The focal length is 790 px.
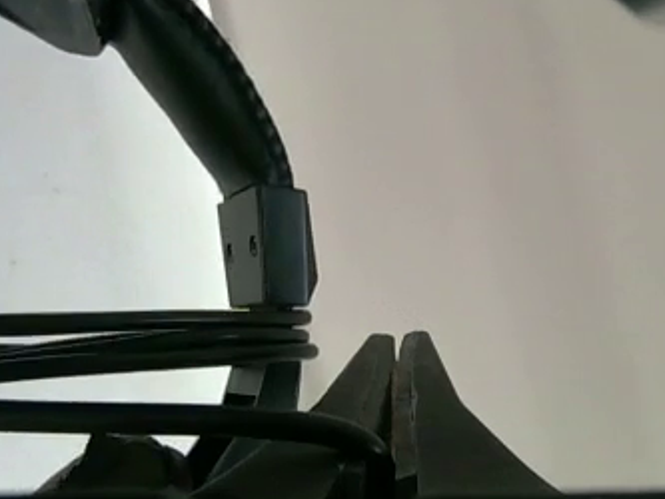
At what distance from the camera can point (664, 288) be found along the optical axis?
482 millimetres

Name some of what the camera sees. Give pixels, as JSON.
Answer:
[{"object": "cable", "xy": [266, 426]}, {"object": "band", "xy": [194, 56]}]

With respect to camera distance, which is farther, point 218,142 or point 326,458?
point 218,142

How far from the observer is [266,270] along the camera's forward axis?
155mm

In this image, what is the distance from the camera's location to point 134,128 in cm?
60.8

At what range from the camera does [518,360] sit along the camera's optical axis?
21.90 inches

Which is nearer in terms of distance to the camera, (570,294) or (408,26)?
(570,294)

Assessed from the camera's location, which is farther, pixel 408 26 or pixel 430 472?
pixel 408 26

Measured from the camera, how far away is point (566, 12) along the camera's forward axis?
49.8 centimetres

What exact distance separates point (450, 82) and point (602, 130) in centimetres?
11.9

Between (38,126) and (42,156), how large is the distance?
2.0 cm

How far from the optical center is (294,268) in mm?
156

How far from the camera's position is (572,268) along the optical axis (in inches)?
20.47

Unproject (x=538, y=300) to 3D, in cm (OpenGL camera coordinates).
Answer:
(14.4, -3.6, -54.0)

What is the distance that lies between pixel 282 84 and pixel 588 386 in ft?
1.125

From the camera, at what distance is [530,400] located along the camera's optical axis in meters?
0.555

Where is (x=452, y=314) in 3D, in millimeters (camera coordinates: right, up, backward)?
(90, -49, -587)

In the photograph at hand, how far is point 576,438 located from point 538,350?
0.217 feet
